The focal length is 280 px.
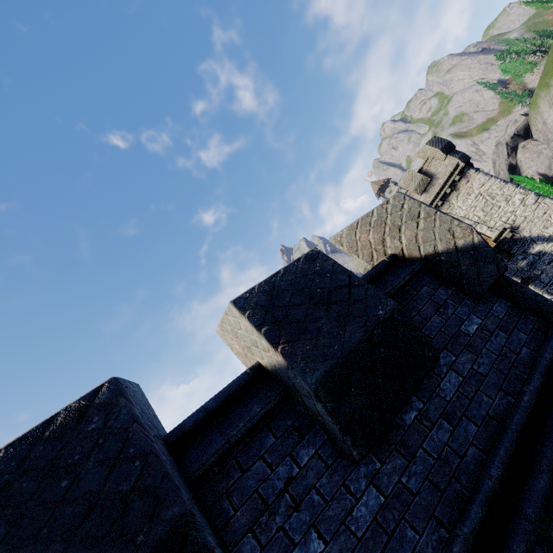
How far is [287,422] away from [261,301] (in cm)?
116

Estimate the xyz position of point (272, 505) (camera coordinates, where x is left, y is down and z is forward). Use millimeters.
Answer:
(31, 1813, 2186)

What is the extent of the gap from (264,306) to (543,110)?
296ft

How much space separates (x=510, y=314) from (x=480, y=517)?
94.3 inches

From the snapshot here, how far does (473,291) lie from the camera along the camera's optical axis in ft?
12.1

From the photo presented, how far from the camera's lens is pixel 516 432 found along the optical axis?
8.39 feet

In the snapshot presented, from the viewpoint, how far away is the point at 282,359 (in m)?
2.48

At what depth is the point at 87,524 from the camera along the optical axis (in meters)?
1.69

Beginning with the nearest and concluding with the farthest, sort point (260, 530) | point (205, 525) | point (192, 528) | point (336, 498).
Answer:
point (192, 528) < point (205, 525) < point (260, 530) < point (336, 498)

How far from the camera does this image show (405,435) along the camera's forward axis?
2561 mm

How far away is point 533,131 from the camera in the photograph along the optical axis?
64.8m

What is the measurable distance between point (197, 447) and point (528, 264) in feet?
78.4

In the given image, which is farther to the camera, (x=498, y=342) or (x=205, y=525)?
(x=498, y=342)

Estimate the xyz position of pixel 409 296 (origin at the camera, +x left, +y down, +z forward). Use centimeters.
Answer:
(-175, 27, 365)

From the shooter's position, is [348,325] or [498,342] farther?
[498,342]

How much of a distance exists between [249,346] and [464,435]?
7.27 ft

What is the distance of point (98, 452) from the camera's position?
1939 millimetres

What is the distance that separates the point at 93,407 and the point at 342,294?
2.42 metres

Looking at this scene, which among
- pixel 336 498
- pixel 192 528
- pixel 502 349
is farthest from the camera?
pixel 502 349

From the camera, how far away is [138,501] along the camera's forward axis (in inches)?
69.7

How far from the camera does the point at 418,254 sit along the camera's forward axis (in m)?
4.07

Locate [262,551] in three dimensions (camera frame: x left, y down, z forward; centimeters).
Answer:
(10, 200, 201)

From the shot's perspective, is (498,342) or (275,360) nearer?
(275,360)
